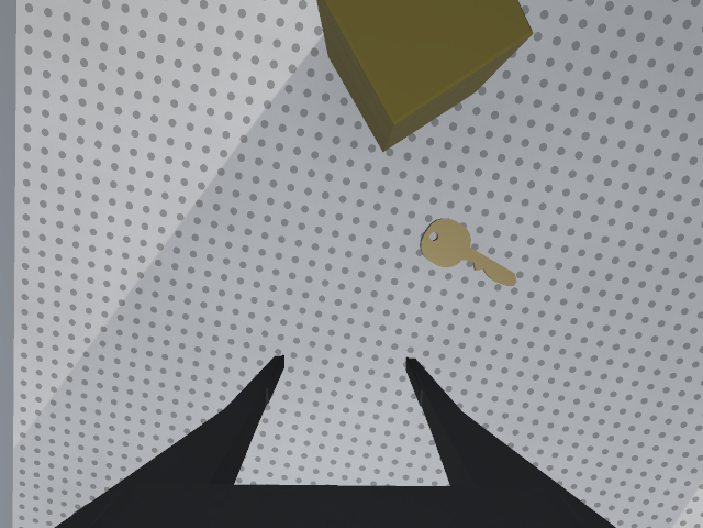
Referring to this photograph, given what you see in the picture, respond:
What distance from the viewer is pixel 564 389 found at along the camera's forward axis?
0.495ft

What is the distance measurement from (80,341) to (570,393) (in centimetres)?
25.2

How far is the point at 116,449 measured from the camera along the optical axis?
6.47 inches

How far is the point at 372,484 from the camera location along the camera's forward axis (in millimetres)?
164

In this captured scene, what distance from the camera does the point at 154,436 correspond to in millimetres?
162

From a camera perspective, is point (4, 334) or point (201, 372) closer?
point (201, 372)

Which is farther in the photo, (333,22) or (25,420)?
(25,420)

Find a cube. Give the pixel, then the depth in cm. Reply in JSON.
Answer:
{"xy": [417, 55], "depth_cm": 8.4}

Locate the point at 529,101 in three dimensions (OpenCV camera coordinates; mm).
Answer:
(76, -69, 127)

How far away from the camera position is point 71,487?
0.557 ft

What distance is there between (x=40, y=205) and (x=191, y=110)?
0.286 feet

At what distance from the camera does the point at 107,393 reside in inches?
6.22

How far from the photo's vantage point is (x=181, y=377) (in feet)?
0.509

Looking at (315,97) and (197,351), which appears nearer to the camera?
(315,97)

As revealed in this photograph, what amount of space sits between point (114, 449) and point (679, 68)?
0.326m

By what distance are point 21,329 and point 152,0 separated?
17.0cm

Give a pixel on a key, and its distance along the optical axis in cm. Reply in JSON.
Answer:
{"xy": [459, 250], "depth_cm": 13.6}

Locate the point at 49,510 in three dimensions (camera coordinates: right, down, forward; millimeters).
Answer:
(-176, 144, 173)

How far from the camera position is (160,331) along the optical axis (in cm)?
15.1
